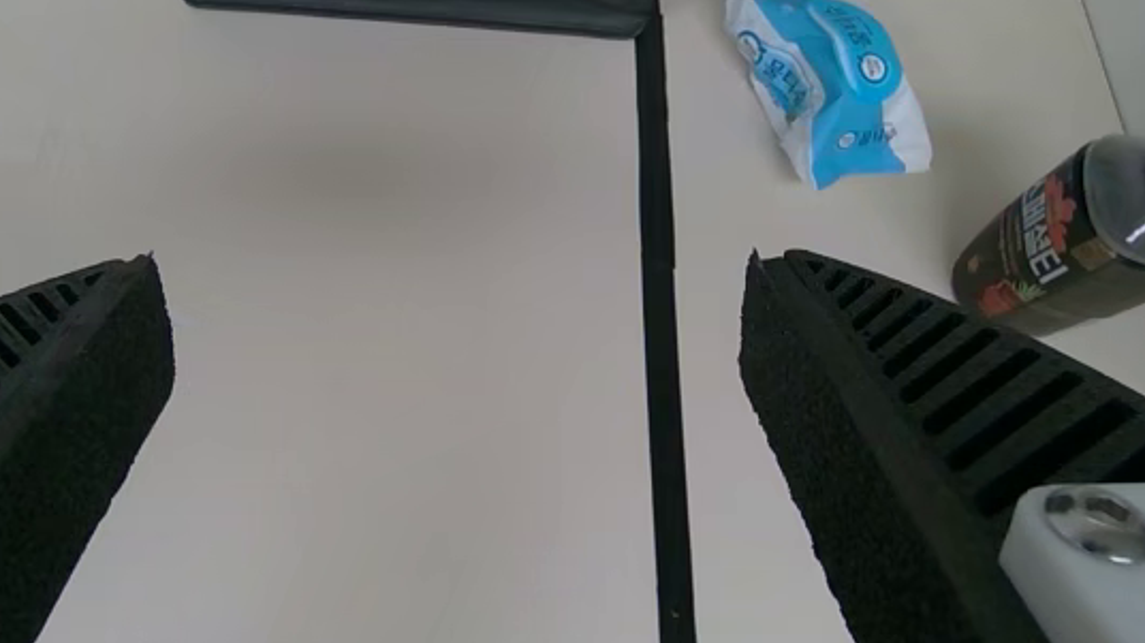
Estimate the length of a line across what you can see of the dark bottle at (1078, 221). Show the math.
Real size ≈ 7.9 cm
Endpoints: (1062, 163), (1106, 315)
Size in the image = √((1106 − 1062)² + (315 − 163)²) = 158 px
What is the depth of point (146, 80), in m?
0.499
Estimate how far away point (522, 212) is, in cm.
48.0
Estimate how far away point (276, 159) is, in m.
0.483
